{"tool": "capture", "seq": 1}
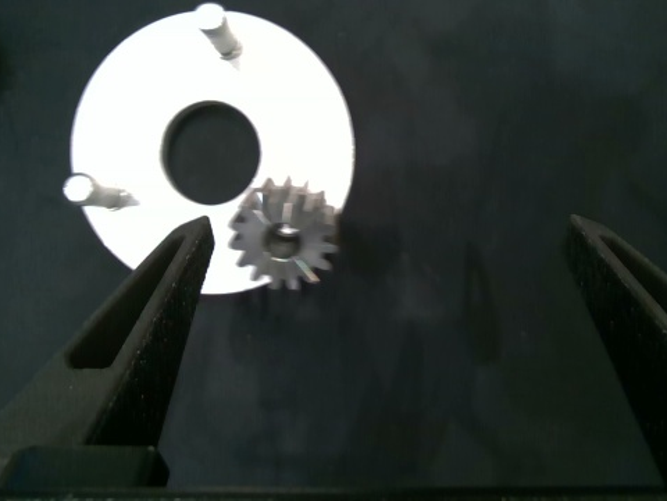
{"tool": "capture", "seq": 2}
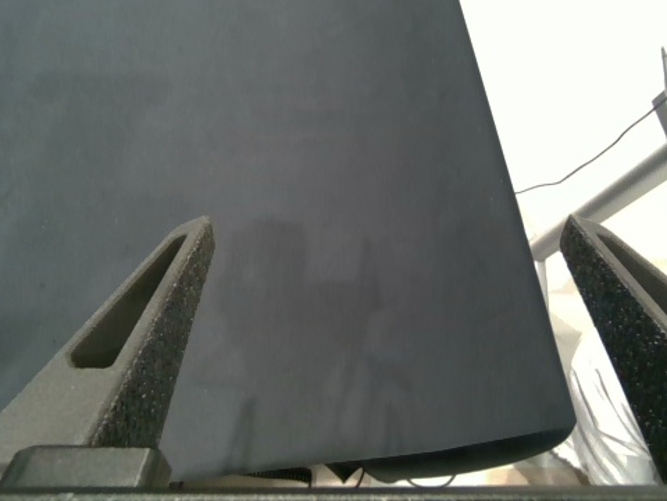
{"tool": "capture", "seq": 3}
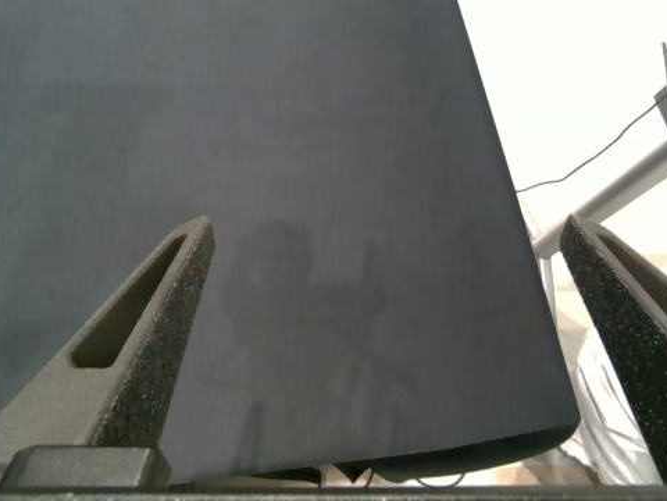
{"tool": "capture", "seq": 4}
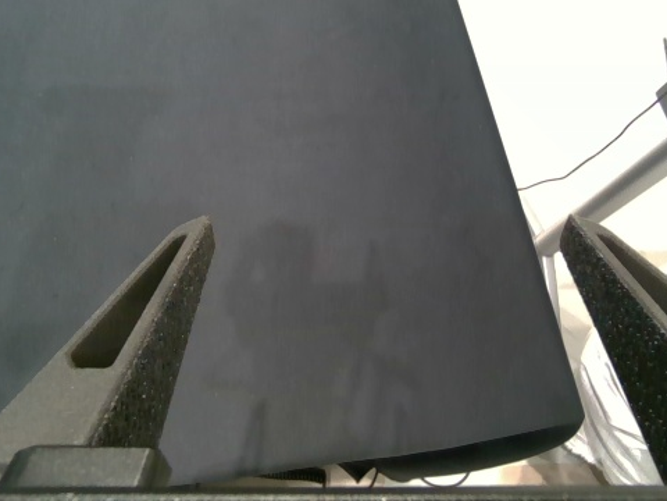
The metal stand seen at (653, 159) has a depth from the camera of 60.9 cm.
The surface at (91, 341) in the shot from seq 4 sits 8.3 cm from the camera.
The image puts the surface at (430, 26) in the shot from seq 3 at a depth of 49.2 cm.
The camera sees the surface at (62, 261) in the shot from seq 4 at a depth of 35.7 cm.
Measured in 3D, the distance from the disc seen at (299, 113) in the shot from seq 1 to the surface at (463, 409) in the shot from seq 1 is 16.7 cm.
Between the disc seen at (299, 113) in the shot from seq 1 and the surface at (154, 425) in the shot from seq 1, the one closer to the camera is the surface at (154, 425) in the shot from seq 1.
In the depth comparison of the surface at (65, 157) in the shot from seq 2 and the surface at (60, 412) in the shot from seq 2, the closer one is the surface at (60, 412) in the shot from seq 2.
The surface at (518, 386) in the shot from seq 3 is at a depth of 35.3 cm.
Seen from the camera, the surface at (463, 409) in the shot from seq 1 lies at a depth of 22.4 cm.
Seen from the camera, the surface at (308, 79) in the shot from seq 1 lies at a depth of 21.7 cm.
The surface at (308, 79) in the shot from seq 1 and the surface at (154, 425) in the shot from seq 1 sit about 17.5 cm from each other.
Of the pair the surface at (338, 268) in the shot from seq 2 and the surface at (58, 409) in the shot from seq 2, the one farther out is the surface at (338, 268) in the shot from seq 2.
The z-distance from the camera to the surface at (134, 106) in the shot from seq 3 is 41.4 cm.
